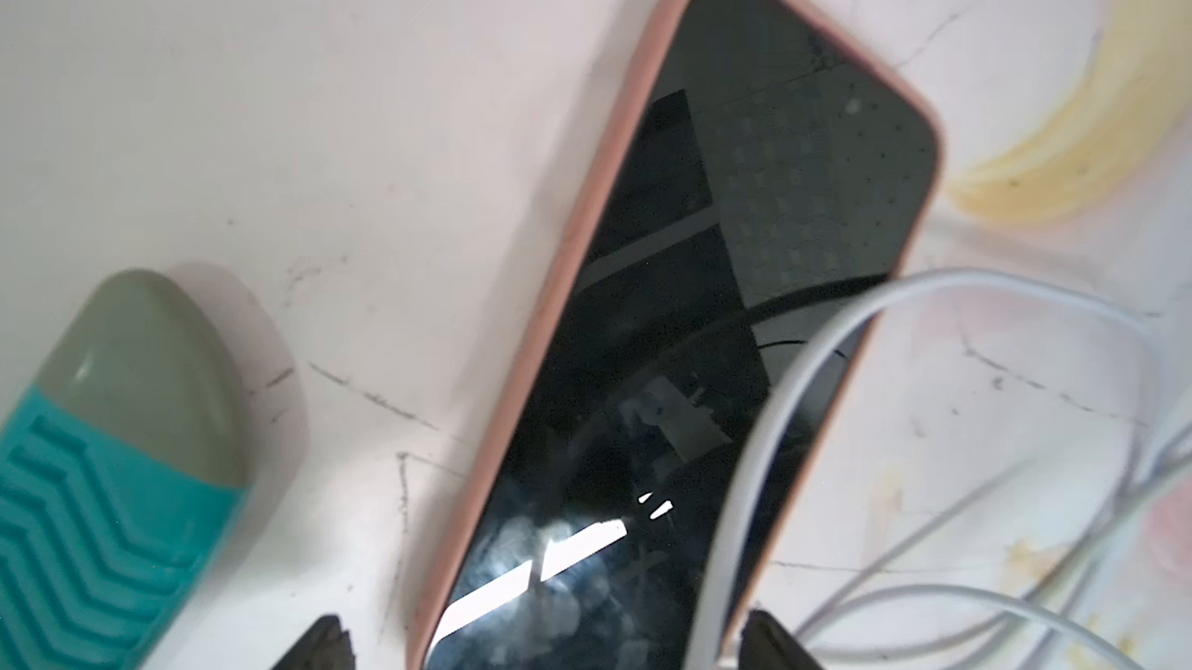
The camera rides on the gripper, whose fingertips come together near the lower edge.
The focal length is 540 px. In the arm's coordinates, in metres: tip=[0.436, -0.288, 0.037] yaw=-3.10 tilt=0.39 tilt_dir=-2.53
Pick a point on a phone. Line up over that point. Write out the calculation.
Phone: at (769, 156)
Where the gripper would land: (522, 588)
Offset right in the image ≈ 0.048 m
Offset up in the image ≈ 0.077 m
Image right, in the arm's axes = (cos(yaw), sin(yaw)) = (cos(-3.10), sin(-3.10)) = (-0.999, -0.042)
Image up, in the arm's axes = (-sin(yaw), cos(yaw)) = (0.042, -0.999)
Move = offset right * image right + offset up * image up = 0.048 * (-0.999, -0.042) + 0.077 * (0.042, -0.999) = (-0.045, -0.079) m
Target = tip + move = (0.436, -0.288) + (-0.045, -0.079) = (0.391, -0.367) m
Length of the move = sqrt((-0.045)^2 + (-0.079)^2) = 0.091 m
Lined up to begin with (within 0.02 m)? 0.091 >= 0.02, so no
